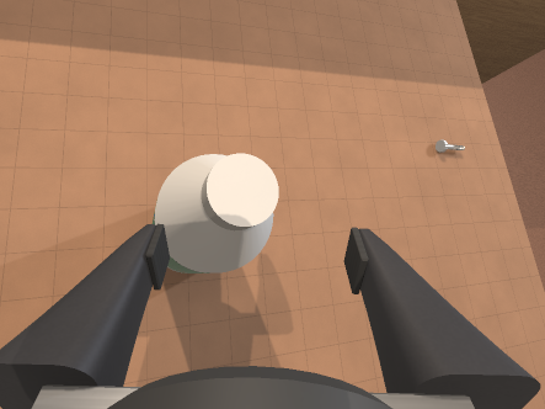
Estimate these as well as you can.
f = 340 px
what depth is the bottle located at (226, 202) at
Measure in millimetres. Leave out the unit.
131
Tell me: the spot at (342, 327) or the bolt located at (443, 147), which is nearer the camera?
spot at (342, 327)
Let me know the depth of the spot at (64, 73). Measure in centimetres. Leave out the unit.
27.3
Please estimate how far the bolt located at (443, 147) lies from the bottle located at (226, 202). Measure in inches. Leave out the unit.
13.7
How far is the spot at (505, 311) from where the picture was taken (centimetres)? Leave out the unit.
39.4
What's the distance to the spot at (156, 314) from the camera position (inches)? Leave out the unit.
10.6
